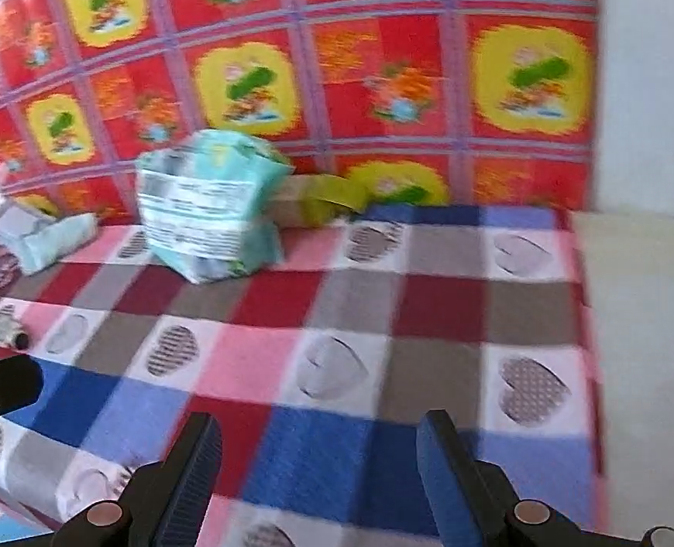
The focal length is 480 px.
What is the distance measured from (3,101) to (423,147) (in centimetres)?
61.6

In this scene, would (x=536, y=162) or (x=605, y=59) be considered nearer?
(x=605, y=59)

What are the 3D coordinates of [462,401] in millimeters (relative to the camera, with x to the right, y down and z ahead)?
(87, 87, 312)

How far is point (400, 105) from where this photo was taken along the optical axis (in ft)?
1.527

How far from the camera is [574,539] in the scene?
0.200 ft

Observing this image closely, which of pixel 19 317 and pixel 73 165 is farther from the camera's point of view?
pixel 73 165

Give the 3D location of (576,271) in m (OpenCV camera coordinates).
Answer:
(0.218, -0.004, 0.393)

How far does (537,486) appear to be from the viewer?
0.810 ft

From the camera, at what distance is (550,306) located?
36.8 cm

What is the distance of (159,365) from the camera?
381 millimetres

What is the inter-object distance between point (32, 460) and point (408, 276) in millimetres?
371

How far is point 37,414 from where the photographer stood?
13.94 inches

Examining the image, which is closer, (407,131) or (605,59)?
(605,59)

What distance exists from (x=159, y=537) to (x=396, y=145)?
47.7 centimetres

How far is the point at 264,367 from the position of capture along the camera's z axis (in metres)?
0.368

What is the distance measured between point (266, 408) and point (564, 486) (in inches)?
8.39

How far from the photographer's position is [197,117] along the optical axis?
52.8 centimetres

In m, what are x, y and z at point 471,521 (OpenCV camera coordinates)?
(0.023, 0.041, 0.070)

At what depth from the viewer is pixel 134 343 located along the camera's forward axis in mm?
411

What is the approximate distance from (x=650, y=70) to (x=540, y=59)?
0.117 m

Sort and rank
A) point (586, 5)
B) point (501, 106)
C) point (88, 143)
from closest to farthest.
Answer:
point (586, 5)
point (501, 106)
point (88, 143)

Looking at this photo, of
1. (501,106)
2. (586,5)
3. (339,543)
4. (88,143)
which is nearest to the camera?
(339,543)

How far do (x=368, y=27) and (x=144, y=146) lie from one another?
1.071 feet
